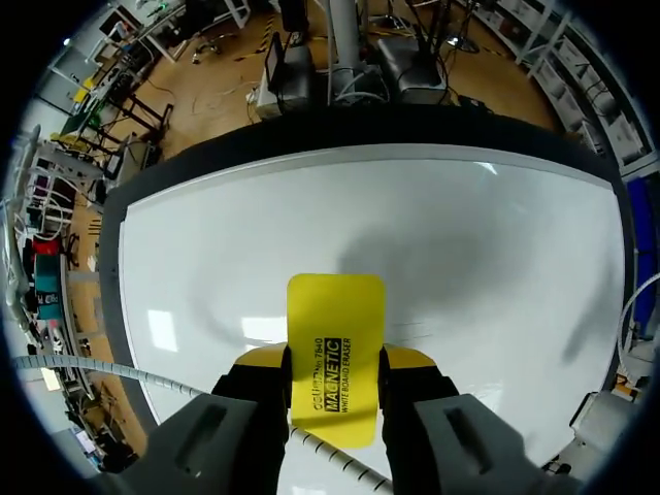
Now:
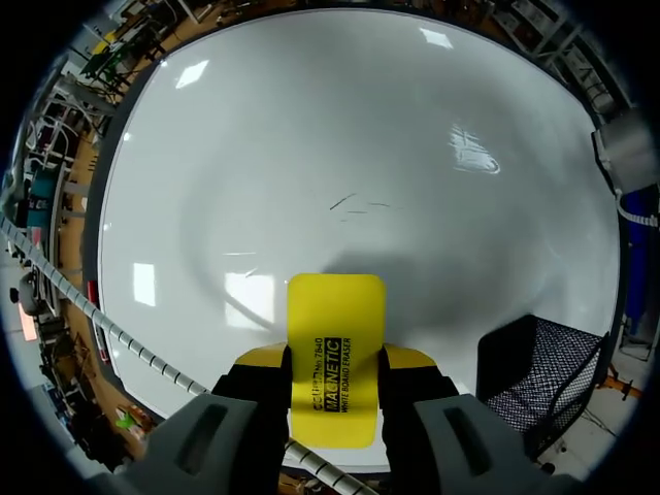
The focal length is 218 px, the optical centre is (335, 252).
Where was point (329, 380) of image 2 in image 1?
moved
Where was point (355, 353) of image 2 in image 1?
moved
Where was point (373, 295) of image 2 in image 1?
moved
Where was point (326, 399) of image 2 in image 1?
moved
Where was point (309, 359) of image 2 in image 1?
moved
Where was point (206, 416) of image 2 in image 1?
on the gripper
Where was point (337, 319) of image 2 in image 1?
moved
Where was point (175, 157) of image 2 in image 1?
hidden
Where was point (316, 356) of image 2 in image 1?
moved
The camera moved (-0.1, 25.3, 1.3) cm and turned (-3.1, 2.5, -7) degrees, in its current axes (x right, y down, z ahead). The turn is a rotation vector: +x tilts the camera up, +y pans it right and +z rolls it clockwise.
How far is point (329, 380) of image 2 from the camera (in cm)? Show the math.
Same point in image 1: it moved, so can't triangulate
Depth: about 9.3 cm
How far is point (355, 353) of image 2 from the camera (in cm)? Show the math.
Same point in image 1: it moved, so can't triangulate
Depth: about 9.5 cm
